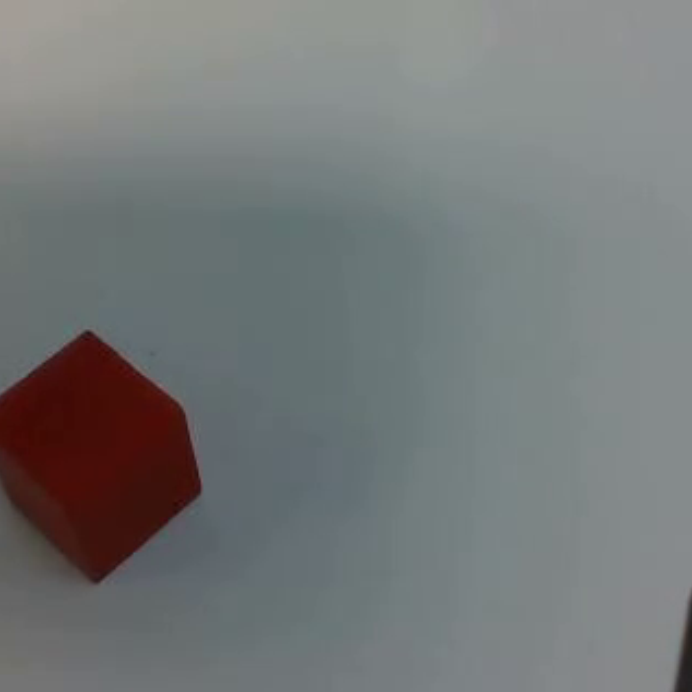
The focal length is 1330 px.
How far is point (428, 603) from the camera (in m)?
0.425
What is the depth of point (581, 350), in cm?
48.5
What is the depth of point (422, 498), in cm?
44.9
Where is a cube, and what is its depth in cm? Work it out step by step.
Pixel: (92, 452)
Edge pixels: (26, 376), (161, 527)
Apparent size = √((161 - 26)² + (527 - 376)²) = 203 px
Physical size ≈ 6.8 cm
Distance from the camera = focal length · physical size / apparent size = 1330 · 6.8 / 203 = 44.6 cm
